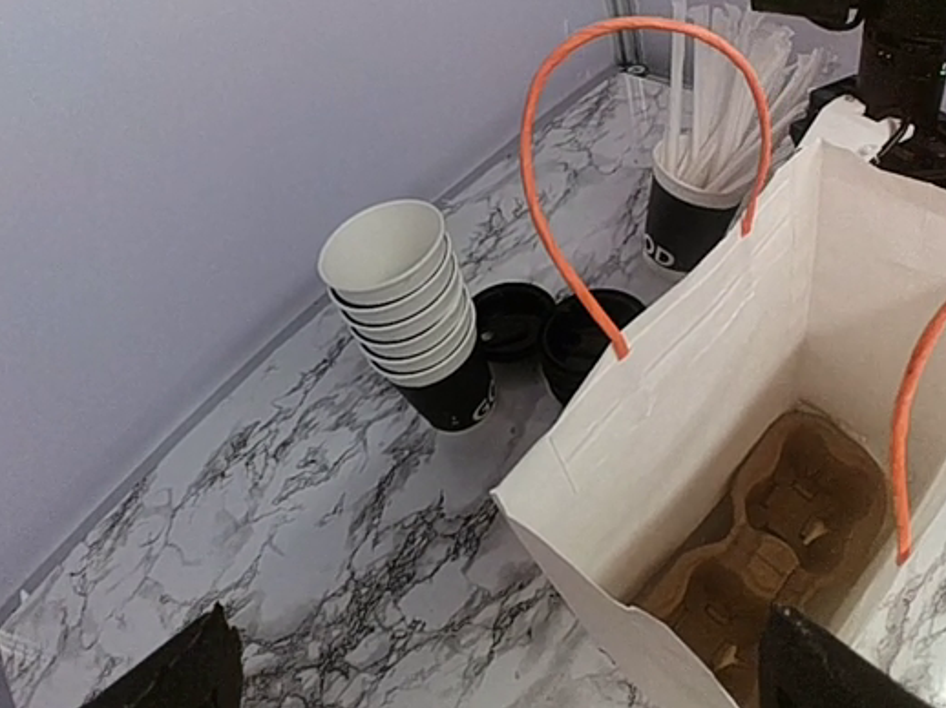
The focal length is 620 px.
Sideways, where's the white paper bag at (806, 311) compared to the fingertips, in centimetres?
Right 17.3 centimeters

Give the along-axis distance from the fingertip plane to the white paper bag. Use centimetres.
22.8 centimeters

